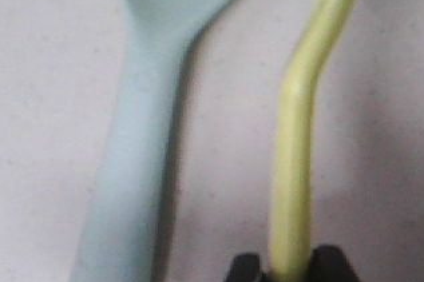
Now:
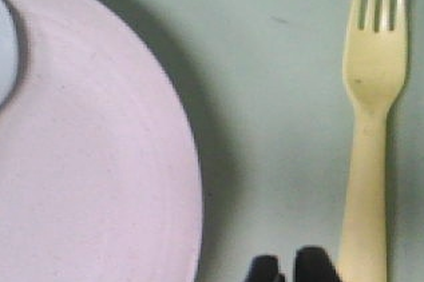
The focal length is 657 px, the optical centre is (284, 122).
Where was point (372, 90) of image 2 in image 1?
out of view
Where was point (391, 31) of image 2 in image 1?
out of view
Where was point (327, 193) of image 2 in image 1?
out of view
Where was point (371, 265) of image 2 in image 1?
out of view
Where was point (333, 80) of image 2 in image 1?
out of view
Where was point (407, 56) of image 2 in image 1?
out of view
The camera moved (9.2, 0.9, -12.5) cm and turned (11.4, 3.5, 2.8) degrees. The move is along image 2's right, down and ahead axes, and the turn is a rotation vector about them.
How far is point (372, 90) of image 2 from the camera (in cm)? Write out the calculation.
In image 1: out of view, so can't triangulate
Estimated depth ≈ 25.8 cm
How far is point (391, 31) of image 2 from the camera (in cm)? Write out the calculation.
In image 1: out of view, so can't triangulate
Estimated depth ≈ 26.1 cm
